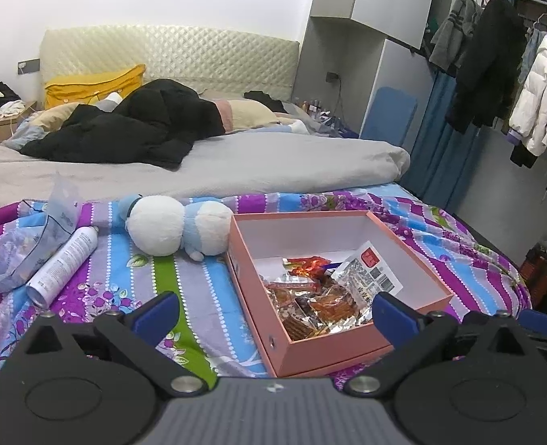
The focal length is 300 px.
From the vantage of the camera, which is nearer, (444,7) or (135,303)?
(135,303)

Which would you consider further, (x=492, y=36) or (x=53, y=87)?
(x=53, y=87)

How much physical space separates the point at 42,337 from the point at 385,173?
4.166ft

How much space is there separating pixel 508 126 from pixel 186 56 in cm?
196.0

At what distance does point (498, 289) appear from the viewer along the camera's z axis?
691mm

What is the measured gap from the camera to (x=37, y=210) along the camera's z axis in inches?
21.58

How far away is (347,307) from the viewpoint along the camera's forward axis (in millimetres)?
500

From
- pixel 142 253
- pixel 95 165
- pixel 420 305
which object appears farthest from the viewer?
pixel 95 165

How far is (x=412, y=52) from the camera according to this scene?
1880mm

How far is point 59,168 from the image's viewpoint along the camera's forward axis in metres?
0.671

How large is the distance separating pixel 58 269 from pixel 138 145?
489 mm

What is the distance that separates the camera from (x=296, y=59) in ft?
6.683

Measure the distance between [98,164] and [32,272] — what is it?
422 millimetres

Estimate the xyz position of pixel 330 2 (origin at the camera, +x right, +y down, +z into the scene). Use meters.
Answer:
(0.390, -1.521, 1.657)

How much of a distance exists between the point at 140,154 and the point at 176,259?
1.308 ft

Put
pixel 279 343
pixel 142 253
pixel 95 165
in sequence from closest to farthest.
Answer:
pixel 279 343, pixel 142 253, pixel 95 165

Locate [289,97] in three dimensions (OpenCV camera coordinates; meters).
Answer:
(0.116, -0.950, 2.162)

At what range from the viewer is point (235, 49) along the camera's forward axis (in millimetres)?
1801

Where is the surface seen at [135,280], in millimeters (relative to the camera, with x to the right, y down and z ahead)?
(-265, 110, 530)

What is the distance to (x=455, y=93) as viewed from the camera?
132.3cm

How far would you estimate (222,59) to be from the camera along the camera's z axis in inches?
70.86

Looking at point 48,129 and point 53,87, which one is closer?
point 48,129

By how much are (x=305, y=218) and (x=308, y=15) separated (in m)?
1.994
